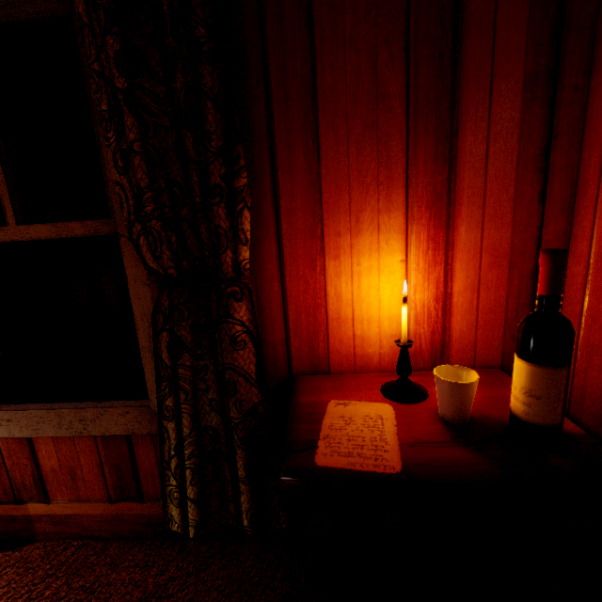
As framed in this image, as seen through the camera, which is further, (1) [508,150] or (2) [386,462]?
(1) [508,150]

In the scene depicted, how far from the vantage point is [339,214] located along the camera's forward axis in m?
1.07

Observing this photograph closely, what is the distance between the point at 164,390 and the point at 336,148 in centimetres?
105

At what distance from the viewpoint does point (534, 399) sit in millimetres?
722

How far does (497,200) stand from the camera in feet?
3.40

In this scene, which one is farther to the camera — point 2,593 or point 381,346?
point 2,593

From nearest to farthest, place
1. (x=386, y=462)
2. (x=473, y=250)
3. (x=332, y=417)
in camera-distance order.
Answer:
(x=386, y=462) < (x=332, y=417) < (x=473, y=250)

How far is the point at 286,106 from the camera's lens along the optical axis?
100 cm

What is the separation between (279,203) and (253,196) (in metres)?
0.10

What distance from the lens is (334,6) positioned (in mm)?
938

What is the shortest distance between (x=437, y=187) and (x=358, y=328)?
569mm

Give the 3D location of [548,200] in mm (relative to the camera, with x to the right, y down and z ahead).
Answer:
(847, -342, 1028)

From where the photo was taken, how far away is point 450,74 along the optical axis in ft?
3.16

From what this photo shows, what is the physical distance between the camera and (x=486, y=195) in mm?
1034

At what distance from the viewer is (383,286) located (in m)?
1.12

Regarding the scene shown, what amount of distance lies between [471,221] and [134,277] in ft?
4.06

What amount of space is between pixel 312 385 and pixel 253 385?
0.22 meters

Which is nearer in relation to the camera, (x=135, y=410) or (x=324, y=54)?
(x=324, y=54)

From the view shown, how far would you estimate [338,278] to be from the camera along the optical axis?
1.12 metres

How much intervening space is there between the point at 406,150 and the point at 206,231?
72cm

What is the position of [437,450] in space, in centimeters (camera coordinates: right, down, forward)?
(34, 37, 75)

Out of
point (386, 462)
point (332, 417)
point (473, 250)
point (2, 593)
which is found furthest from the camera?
point (2, 593)

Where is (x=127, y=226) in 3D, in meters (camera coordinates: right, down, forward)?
(-0.57, -0.24, 0.98)
